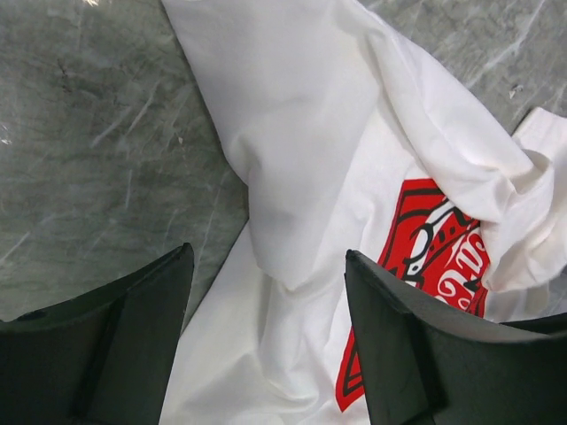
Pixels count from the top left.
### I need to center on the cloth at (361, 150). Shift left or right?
right

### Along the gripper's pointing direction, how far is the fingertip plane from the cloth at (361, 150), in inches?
4.0

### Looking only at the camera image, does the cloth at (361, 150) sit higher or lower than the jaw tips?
higher

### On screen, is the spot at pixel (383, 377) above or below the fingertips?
below

